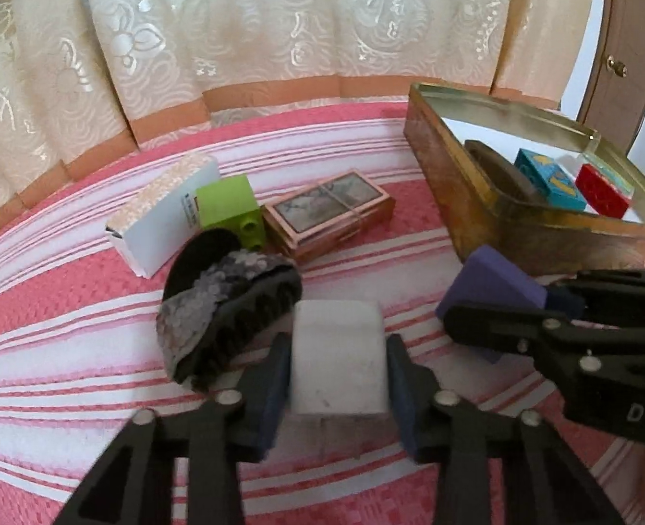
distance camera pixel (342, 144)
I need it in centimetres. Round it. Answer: 25 cm
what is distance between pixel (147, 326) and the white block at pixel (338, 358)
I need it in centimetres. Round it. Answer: 11 cm
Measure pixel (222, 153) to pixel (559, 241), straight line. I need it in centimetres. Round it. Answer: 27 cm
